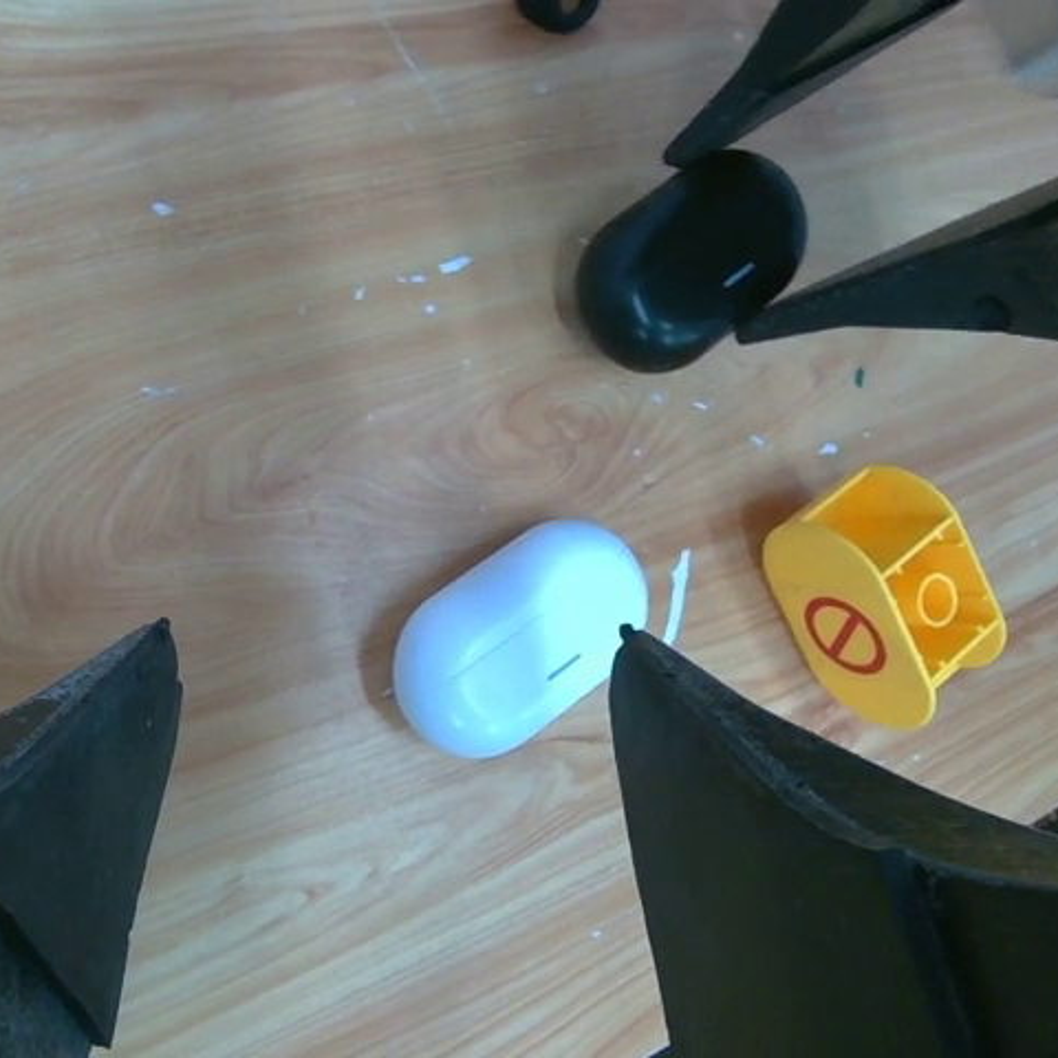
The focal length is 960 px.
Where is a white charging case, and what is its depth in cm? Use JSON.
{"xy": [512, 638], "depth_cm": 21.0}
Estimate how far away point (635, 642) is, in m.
0.14
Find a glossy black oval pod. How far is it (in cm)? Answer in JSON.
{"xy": [693, 258], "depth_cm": 22.0}
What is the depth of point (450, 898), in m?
0.23
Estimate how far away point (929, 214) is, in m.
0.29
